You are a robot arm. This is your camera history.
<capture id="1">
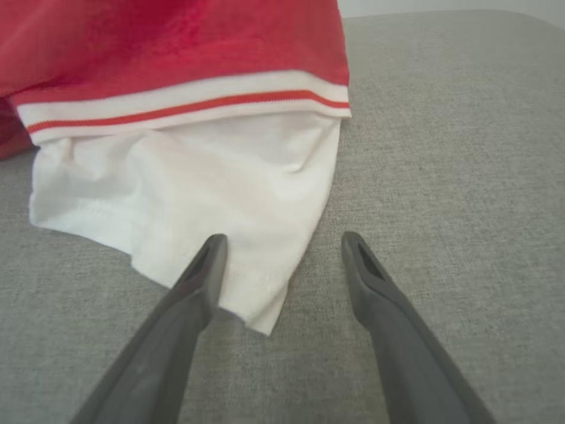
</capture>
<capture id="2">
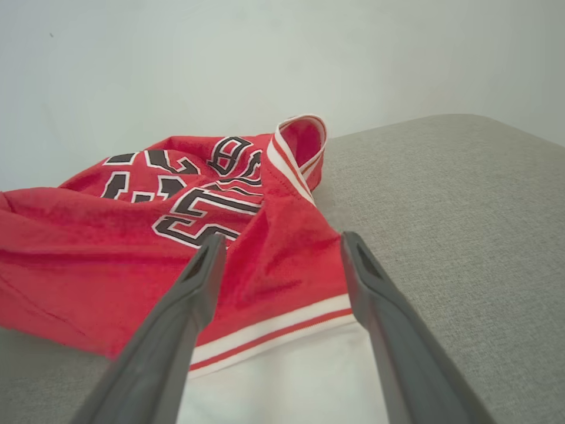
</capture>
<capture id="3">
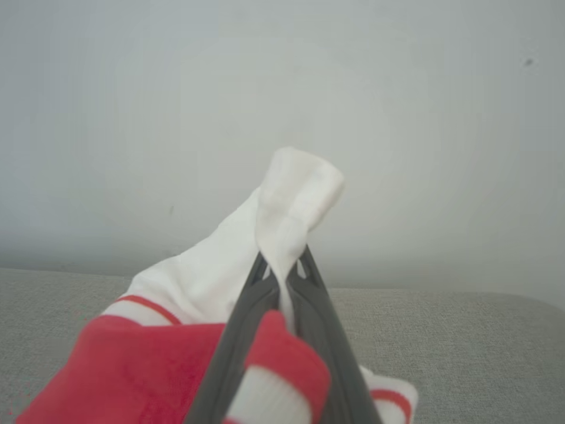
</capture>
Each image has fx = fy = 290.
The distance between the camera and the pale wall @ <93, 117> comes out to 0.333 m.
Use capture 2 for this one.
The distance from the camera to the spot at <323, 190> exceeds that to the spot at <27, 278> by 0.096 m.
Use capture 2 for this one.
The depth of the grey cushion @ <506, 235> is 0.204 m.
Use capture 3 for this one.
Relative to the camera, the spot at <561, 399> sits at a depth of 0.184 m.
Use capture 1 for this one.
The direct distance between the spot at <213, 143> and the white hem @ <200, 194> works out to 0.031 m.
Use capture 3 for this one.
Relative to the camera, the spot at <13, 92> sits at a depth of 0.326 m.
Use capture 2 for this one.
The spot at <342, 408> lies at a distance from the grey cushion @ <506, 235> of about 0.174 m.
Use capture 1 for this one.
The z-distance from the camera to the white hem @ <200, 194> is 0.124 m.
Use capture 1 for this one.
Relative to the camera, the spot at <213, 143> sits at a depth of 0.142 m.
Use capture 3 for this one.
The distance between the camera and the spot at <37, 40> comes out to 0.295 m.
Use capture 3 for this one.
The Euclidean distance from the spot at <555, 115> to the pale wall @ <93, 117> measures 0.492 m.
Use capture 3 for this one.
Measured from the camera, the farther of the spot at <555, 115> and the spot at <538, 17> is the spot at <555, 115>.
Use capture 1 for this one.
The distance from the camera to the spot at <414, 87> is 0.185 m.
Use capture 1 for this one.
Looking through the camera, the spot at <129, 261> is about 0.122 m away.
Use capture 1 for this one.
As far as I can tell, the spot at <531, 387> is 0.077 m from the camera.
